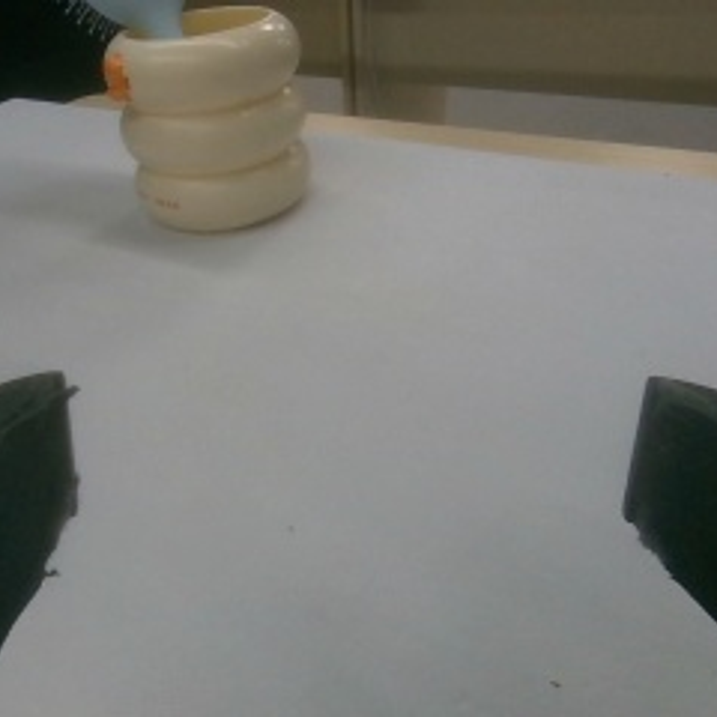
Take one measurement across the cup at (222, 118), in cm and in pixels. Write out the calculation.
True span ≈ 9.6 cm
Opposite edges: (122, 133), (302, 107)
Span in the image = √((302 − 122)² + (133 − 107)²) = 182 px
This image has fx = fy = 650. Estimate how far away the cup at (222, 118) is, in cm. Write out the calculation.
Depth = focal length × true span / span in the image = 650 × 9.6 / 182 = 34.3 cm
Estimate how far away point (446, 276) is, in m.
0.304
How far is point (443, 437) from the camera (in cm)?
22.4
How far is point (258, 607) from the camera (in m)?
0.180
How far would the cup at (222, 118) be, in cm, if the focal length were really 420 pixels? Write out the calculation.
Depth = focal length × true span / span in the image = 420 × 9.6 / 182 = 22.2 cm
